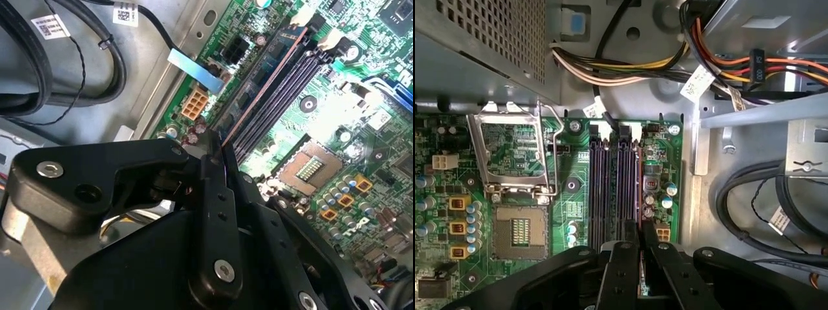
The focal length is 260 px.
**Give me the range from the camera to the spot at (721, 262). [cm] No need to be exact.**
around 10 cm

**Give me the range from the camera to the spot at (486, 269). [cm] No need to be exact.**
around 19 cm

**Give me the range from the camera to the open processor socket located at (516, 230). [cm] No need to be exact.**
around 19 cm

